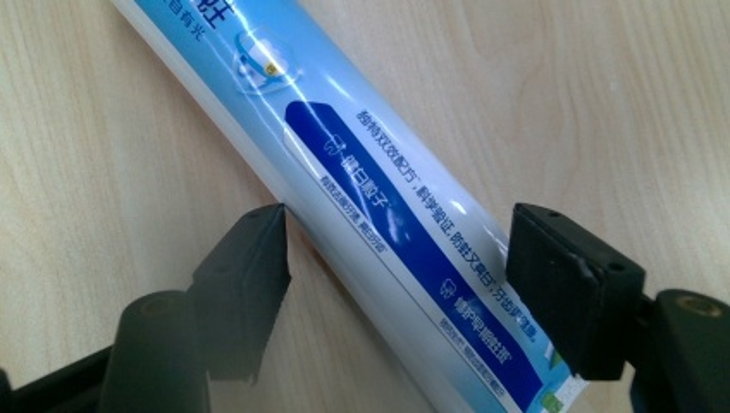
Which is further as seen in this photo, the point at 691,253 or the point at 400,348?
the point at 691,253

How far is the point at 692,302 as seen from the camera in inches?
2.40

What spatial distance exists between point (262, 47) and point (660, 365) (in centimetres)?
11.0

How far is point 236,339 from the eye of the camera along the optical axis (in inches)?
2.57

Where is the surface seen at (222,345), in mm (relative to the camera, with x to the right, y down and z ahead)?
(-24, 24, 65)

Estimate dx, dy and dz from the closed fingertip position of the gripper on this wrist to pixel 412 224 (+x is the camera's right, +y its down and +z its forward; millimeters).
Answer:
(4, -2, -13)

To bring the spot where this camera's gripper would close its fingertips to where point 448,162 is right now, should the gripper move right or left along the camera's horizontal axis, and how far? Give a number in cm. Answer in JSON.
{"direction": "right", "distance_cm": 2.0}

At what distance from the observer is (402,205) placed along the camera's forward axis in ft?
0.326

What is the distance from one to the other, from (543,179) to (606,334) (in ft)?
0.249

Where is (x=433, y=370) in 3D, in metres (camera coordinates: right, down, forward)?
(0.020, 0.049, 0.111)

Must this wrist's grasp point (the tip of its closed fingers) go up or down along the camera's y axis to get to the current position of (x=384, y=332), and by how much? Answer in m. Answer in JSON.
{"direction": "down", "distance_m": 0.033}

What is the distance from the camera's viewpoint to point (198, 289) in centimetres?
6.4

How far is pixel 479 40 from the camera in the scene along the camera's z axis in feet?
0.435

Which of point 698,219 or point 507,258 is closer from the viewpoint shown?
point 507,258

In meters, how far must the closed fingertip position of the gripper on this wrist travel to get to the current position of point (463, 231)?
0.025

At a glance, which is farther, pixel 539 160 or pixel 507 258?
pixel 539 160

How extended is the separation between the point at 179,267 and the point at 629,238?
0.501 feet

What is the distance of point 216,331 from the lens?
64 millimetres

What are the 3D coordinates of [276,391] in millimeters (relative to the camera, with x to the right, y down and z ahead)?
(-27, 57, 115)

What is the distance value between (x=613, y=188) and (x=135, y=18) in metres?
0.166

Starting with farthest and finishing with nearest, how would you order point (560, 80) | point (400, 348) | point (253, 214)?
1. point (560, 80)
2. point (400, 348)
3. point (253, 214)

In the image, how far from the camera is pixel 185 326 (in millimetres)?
57

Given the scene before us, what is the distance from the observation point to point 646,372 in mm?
61

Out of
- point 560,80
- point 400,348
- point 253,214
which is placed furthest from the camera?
point 560,80

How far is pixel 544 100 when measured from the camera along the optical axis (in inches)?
5.27

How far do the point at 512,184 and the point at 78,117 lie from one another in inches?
5.53

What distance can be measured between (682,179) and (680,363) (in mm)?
121
